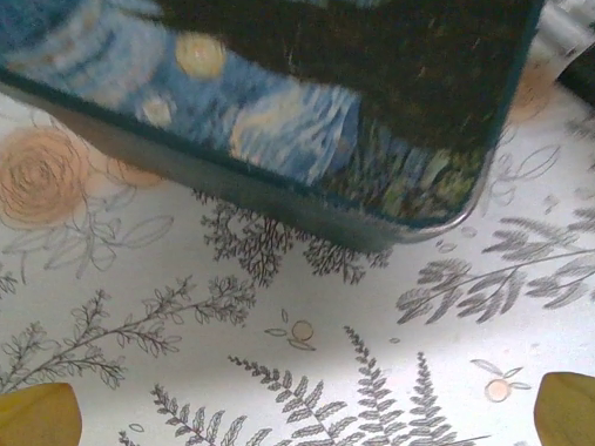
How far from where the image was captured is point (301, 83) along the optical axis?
3.99 inches

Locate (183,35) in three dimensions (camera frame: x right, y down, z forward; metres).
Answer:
(-0.026, -0.042, 0.103)

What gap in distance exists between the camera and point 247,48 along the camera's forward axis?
10.3 cm

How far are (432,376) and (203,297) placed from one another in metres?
0.09

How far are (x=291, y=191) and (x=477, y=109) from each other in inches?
1.76

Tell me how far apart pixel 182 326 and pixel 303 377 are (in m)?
0.05

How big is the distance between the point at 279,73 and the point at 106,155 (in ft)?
0.34

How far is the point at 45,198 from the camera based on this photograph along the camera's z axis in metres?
0.17

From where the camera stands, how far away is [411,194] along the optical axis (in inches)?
3.85

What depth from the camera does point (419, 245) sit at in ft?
0.56

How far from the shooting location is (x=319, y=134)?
10.0cm

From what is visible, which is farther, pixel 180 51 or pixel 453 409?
pixel 453 409

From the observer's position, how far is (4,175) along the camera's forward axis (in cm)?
17.5

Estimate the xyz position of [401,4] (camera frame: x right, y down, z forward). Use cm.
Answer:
(2.4, -5.0, 10.4)

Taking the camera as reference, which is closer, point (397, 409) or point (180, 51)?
point (180, 51)

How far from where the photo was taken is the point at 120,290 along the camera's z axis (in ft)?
0.55

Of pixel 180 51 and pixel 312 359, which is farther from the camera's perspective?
pixel 312 359

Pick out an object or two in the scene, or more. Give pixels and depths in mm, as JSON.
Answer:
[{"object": "tin", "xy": [270, 59], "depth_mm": 102}]
